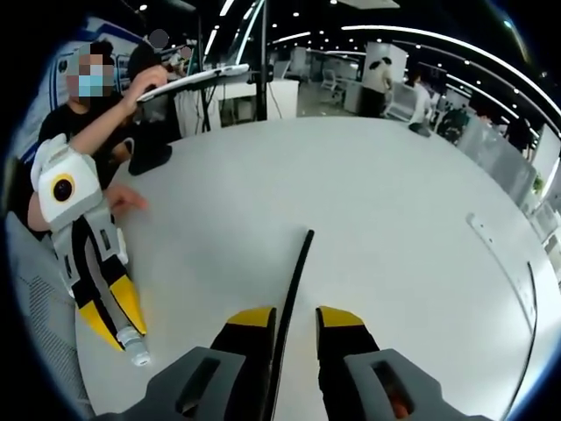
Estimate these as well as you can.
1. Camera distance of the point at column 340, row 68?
340.9 cm
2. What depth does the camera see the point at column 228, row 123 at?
202.0 cm
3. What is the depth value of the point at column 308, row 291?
13.7 cm
